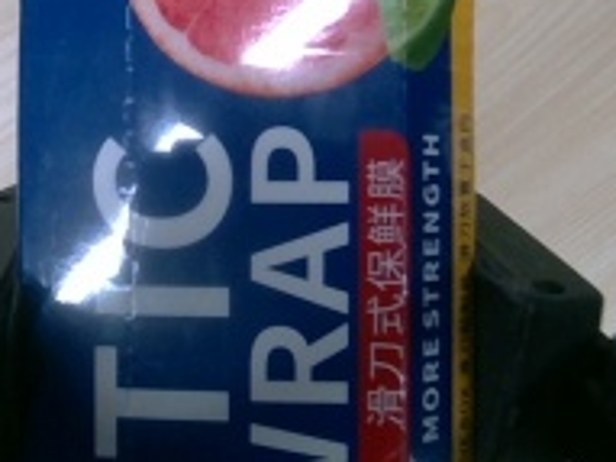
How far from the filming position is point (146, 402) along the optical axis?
2.96 inches

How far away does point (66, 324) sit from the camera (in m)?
0.074

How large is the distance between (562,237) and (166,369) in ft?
0.708

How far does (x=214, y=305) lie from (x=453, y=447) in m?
0.030

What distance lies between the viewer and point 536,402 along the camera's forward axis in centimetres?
8.1

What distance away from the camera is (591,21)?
0.263 meters

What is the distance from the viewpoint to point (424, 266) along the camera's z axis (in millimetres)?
79

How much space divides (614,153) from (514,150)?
1.46 inches

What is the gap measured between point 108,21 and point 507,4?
209mm

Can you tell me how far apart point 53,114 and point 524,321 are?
0.054m

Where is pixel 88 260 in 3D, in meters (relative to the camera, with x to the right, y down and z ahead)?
(-0.024, 0.003, 0.074)

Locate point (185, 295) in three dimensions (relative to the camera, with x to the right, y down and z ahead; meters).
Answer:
(-0.013, 0.007, 0.075)

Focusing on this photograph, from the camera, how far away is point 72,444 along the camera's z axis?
0.244 feet

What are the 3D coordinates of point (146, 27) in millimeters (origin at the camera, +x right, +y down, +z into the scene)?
(-17, -22, 72)

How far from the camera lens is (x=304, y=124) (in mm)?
76

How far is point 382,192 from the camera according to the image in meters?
0.078

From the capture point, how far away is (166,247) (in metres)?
0.074

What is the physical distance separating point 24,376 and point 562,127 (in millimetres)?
228
